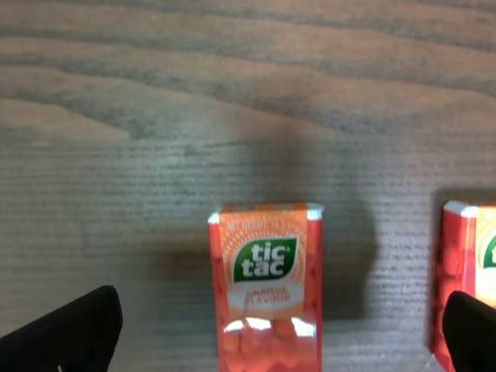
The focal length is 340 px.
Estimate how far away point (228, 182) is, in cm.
12.0
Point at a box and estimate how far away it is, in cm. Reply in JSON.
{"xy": [265, 236], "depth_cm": 11.0}
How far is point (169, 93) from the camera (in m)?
0.116
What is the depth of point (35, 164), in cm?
11.7
